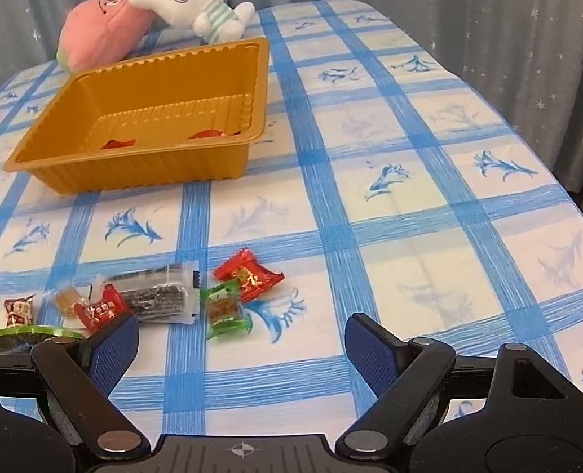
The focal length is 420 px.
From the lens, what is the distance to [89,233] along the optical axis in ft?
1.202

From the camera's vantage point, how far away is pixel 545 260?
0.289 metres

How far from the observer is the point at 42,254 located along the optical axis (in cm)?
35.2

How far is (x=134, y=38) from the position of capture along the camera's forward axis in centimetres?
62.6

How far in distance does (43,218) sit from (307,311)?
0.297 m

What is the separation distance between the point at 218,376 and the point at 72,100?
0.409m

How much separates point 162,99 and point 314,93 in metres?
0.196

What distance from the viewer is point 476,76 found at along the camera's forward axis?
1103 mm

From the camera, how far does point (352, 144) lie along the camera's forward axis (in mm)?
418

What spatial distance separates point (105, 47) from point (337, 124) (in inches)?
16.25

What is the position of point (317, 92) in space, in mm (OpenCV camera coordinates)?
(35, -177, 499)

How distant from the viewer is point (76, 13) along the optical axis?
57.5 cm

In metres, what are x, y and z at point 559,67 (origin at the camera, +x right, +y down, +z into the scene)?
(0.780, -0.462, 0.956)

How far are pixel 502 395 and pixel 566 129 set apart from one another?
1359 millimetres

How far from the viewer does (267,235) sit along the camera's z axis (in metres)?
0.343

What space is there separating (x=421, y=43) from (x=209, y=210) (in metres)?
0.816

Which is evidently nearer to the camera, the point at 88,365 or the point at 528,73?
the point at 88,365

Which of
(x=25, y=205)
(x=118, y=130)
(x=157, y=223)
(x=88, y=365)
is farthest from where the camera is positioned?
(x=118, y=130)

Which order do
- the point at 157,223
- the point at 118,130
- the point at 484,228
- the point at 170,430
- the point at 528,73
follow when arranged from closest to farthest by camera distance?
the point at 170,430
the point at 484,228
the point at 157,223
the point at 118,130
the point at 528,73

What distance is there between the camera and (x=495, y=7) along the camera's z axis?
92.5cm

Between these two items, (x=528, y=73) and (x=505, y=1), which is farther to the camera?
(x=528, y=73)

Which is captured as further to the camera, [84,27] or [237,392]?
[84,27]

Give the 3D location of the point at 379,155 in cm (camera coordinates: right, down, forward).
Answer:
(8.8, -7.9, 40.3)
